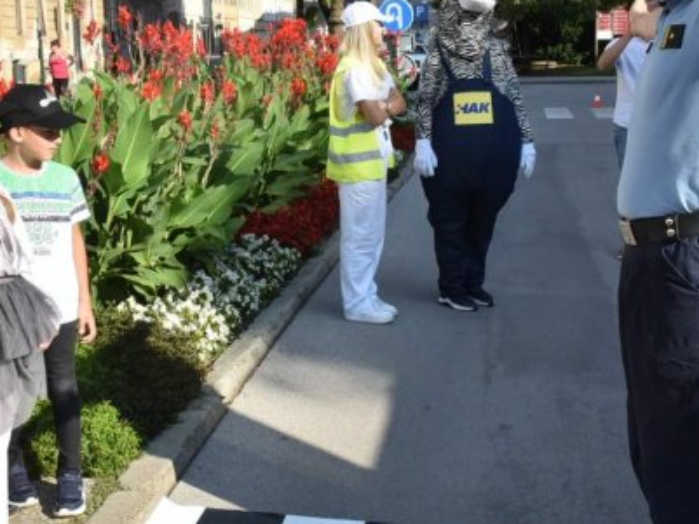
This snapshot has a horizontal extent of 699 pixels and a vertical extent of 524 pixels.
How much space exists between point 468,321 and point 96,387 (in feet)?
10.2

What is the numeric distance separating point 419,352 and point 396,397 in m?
0.91

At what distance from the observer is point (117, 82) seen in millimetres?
8827

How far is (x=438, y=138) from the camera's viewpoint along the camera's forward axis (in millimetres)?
8297

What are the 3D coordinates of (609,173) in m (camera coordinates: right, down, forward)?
(3.20, -1.10, 16.33)

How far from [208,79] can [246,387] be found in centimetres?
467

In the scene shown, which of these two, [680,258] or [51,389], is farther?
[51,389]

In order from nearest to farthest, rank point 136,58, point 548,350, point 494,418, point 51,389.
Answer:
1. point 51,389
2. point 494,418
3. point 548,350
4. point 136,58

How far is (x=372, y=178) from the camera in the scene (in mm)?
7872

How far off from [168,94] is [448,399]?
4089 millimetres

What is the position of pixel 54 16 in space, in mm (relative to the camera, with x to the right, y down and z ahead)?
(-11136, -9298, 48579)

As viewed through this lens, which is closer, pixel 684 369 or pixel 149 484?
pixel 684 369

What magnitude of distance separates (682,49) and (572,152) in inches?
614

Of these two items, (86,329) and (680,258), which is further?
(86,329)

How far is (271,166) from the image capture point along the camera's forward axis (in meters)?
9.80

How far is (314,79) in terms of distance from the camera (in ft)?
47.2

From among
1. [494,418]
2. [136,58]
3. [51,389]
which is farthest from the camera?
[136,58]

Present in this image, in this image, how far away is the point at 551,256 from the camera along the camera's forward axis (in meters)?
10.5

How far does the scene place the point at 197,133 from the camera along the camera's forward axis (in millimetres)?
8867

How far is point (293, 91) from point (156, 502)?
9.00 m

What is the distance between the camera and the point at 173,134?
8.33 meters

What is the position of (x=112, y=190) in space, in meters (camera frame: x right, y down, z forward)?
(-1.30, -0.39, 7.10)

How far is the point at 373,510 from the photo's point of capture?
199 inches
